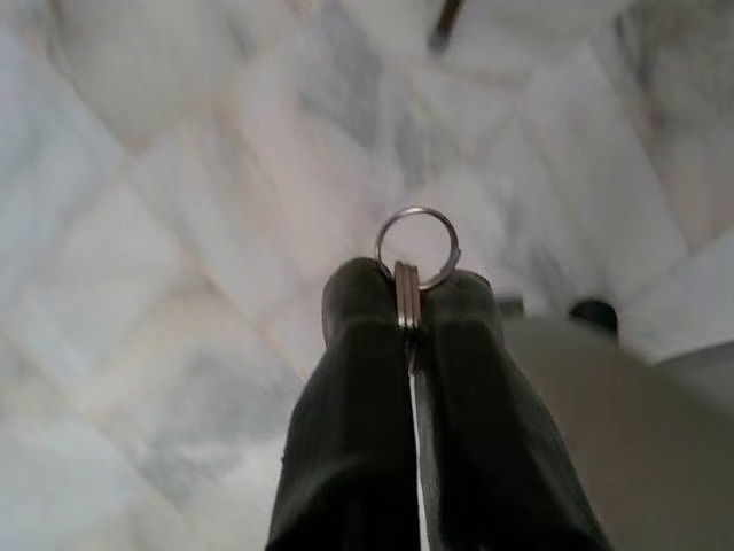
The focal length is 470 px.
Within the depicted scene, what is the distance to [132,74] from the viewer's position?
61.5cm

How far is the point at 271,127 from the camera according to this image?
0.617 metres

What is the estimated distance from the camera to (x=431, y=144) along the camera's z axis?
61.3cm

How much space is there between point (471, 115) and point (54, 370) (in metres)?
0.661

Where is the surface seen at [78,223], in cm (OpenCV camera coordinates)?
(-38.9, -6.9, 62.7)

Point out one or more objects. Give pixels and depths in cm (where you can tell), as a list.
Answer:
- pale marble floor (172, 229): 62.6 cm
- key ring (418, 246)

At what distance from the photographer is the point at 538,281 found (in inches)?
24.42

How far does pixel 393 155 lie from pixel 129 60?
14.59 inches

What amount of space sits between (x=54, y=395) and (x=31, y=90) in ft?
1.350

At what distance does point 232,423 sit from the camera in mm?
641

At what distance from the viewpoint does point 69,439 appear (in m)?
0.647

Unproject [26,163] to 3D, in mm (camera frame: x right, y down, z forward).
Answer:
(-455, -148, 623)

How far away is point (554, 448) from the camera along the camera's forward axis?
0.200ft

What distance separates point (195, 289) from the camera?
0.631m

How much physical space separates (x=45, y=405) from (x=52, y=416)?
1.7 cm
